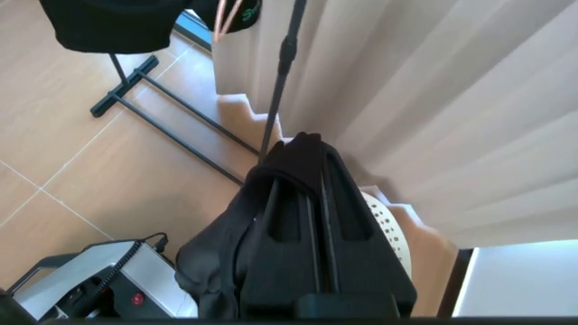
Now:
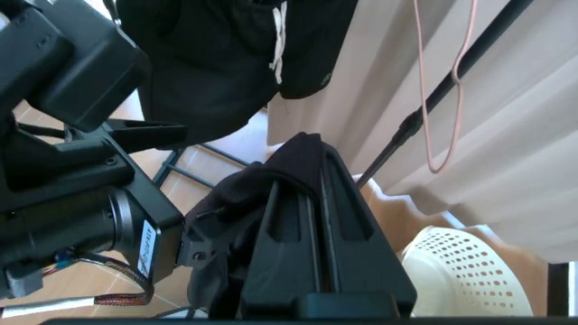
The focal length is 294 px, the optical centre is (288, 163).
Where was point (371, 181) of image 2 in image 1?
hidden
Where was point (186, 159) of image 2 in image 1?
[134, 93]
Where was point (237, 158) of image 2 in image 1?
[186, 102]
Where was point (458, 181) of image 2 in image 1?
[379, 150]
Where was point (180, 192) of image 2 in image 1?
[119, 124]
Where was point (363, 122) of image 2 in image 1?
[295, 76]
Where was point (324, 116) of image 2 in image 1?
[261, 66]
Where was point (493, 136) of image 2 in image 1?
[403, 102]
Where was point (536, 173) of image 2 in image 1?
[439, 145]
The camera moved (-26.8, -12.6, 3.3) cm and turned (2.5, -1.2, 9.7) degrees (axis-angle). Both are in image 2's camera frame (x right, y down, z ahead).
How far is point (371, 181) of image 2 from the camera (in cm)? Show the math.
In image 1: hidden, so can't triangulate
Depth by eye ≈ 143.1 cm
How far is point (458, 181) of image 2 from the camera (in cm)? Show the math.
In image 1: (379, 150)
Lens distortion: small
With the camera's turn undone = (379, 150) rotated by (-2.5, 1.2, -9.7) degrees = (383, 147)
Shift in x = 383 - 458 = -75 px
Pixels from centre = 383 - 288 = 95 px
Depth = (focal length · move right - pixels from centre · move ahead) / shift = (294 · (-26.8) - 95 · 3.3) / (-75) = (-7879.2 - 313.5) / (-75) = -8192.7 / (-75) = 109.2 cm
